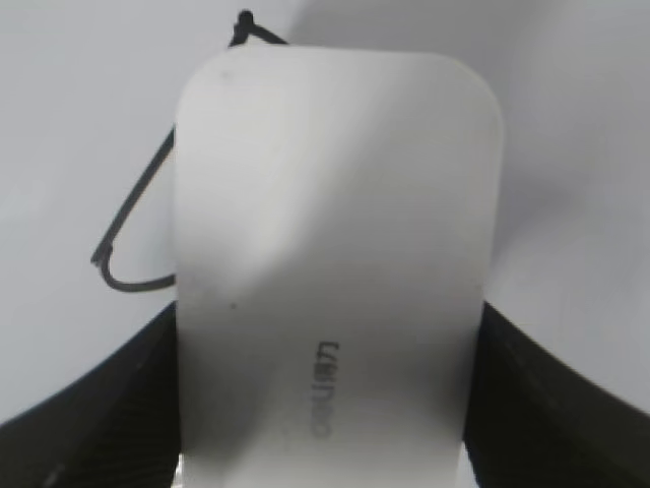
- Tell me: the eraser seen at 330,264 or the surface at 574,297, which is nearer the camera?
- the eraser seen at 330,264
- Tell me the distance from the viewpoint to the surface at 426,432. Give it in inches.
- about 3.9 in
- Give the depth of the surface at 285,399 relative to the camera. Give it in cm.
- about 9.7 cm
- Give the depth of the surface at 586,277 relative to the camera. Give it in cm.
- about 16.1 cm
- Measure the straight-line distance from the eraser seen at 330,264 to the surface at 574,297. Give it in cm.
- about 10.6 cm
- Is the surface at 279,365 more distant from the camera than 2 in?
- yes
